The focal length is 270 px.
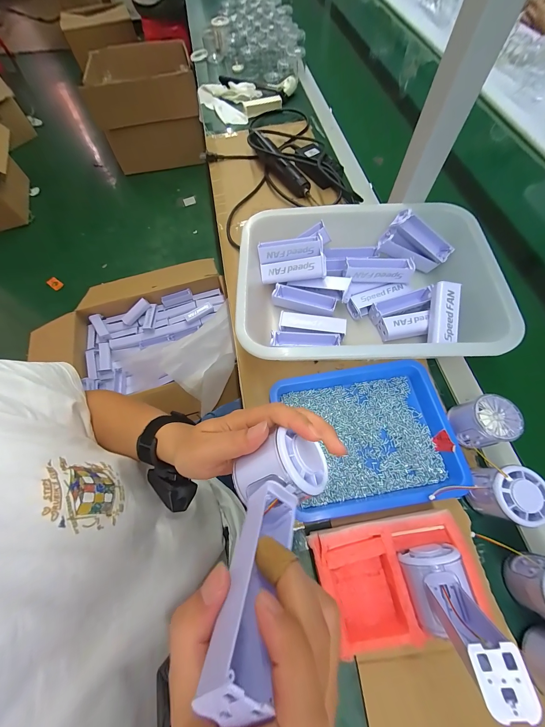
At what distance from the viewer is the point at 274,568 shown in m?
0.140

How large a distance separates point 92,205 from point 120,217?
288mm

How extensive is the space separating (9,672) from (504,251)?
3.280 feet

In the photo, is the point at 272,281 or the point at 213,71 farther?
the point at 213,71

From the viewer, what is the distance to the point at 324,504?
318mm

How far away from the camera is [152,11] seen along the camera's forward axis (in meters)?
1.623

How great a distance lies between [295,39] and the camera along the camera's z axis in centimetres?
75.6

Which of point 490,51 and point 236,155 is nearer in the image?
point 490,51

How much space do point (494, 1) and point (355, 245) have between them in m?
0.255

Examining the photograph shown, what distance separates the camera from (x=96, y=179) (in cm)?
191.4

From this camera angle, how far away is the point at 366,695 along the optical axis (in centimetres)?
26.1

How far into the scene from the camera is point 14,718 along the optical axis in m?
0.142

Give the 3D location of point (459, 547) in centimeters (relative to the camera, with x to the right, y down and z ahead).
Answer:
(18.4, 18.1, 26.5)

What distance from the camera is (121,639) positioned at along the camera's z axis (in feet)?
0.679

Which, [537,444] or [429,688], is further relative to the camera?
[537,444]

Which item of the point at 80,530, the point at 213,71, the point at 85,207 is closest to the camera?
the point at 80,530

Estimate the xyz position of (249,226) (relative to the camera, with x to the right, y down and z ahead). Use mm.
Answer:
(-36, -215, 421)

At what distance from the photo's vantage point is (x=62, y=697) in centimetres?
16.3

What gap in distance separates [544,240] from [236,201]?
714mm

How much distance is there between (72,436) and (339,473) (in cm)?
30.7

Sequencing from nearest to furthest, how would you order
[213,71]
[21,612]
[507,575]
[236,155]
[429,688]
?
[21,612] → [429,688] → [507,575] → [236,155] → [213,71]

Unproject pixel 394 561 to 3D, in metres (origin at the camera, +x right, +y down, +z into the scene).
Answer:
(0.121, 0.195, 0.266)

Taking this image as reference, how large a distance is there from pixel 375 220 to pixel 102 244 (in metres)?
1.777
